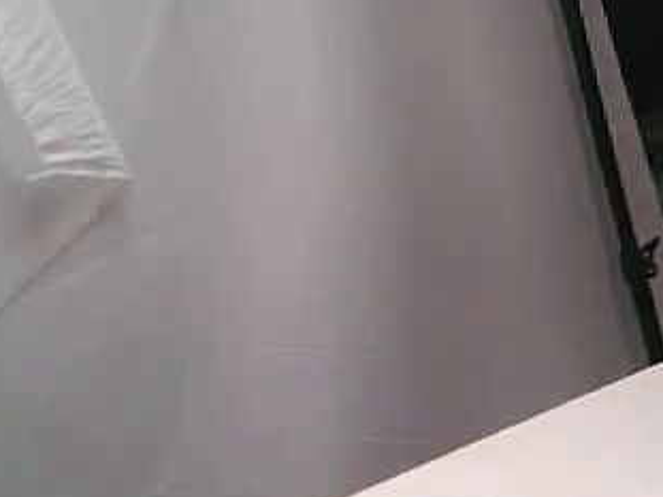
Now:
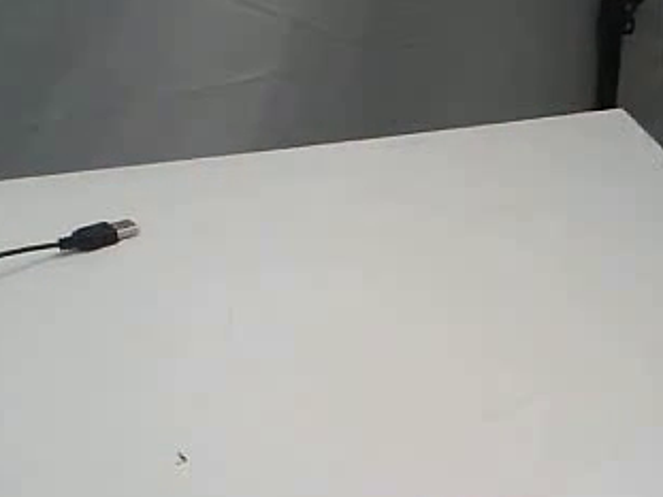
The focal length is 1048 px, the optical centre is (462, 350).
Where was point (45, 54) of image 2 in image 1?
[144, 450]
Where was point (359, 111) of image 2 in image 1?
[430, 417]
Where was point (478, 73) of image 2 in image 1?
[529, 352]
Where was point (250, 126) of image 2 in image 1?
[336, 459]
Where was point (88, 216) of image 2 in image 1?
out of view
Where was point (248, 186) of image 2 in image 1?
out of view
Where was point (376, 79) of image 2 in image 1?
[438, 385]
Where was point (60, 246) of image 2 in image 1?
out of view
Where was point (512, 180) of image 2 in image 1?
[582, 465]
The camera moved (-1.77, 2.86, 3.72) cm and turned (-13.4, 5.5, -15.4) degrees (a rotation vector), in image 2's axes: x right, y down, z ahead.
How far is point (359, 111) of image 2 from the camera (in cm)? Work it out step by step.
In image 1: (430, 417)
Lens distortion: small
With the camera's turn undone = (430, 417) rotated by (13.4, -5.5, 15.4) degrees = (345, 147)
Disparity in y = 147 - 111 = 36 px
Pixels from centre = 147 - 350 = -203 px
Depth = (focal length * move down - pixels from centre * move ahead) / disparity = (1048 * 2.86 - (-203) * 3.72) / 36 = (2997.28 - (-755.16)) / 36 = 3752.44 / 36 = 104.2 cm
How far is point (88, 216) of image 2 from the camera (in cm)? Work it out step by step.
In image 1: out of view, so can't triangulate
Depth: about 57.4 cm
